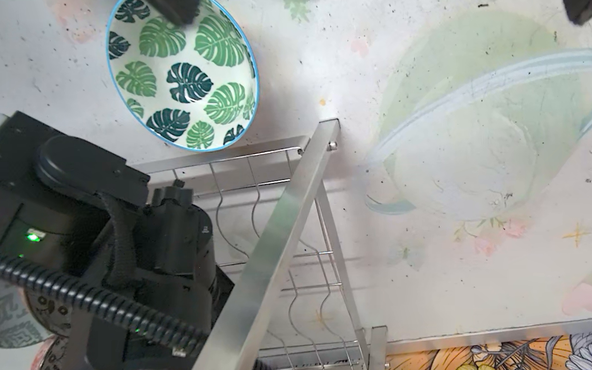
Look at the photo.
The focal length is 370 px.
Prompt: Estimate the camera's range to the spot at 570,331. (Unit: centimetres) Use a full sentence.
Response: Seen from the camera, the spot at 570,331 lies at a depth of 42.6 cm.

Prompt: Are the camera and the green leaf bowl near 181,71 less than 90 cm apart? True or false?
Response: True

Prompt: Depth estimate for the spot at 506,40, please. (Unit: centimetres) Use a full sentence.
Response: The depth of the spot at 506,40 is 31.0 cm.

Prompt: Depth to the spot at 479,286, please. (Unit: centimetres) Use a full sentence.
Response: In this image, the depth of the spot at 479,286 is roughly 41.6 cm.

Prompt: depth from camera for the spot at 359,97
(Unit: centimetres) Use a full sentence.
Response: Measured from the camera, the spot at 359,97 is 36.5 cm away.

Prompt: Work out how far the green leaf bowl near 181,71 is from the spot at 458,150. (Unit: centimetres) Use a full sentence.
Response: The distance from the green leaf bowl near 181,71 to the spot at 458,150 is 27.3 cm.

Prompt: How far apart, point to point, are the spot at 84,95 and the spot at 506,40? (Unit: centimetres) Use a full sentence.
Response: The actual distance between the spot at 84,95 and the spot at 506,40 is close to 40.9 cm.

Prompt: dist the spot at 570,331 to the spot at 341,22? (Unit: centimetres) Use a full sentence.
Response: The segment joining the spot at 570,331 and the spot at 341,22 has a length of 45.9 cm.

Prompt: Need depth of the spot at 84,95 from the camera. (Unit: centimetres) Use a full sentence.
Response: The spot at 84,95 sits 43.5 cm from the camera.

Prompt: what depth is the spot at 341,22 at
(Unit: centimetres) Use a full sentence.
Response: Seen from the camera, the spot at 341,22 lies at a depth of 34.2 cm.

